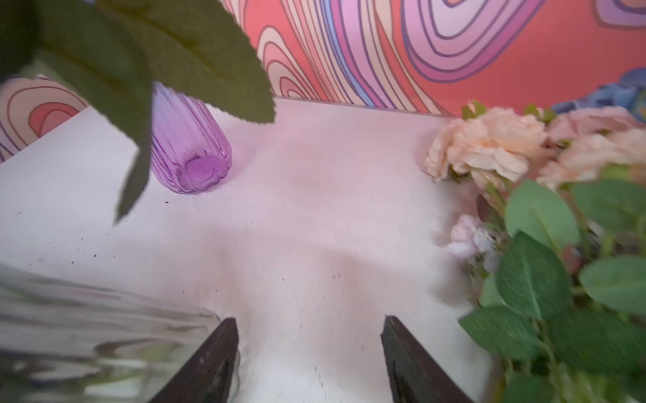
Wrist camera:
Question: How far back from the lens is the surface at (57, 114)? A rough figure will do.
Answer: 51 cm.

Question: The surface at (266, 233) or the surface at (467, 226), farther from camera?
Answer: The surface at (266, 233).

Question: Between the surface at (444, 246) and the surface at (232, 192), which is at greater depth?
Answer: The surface at (232, 192).

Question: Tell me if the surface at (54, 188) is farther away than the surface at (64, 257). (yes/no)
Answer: Yes.

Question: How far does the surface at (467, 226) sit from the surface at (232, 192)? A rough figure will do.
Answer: 28 cm.

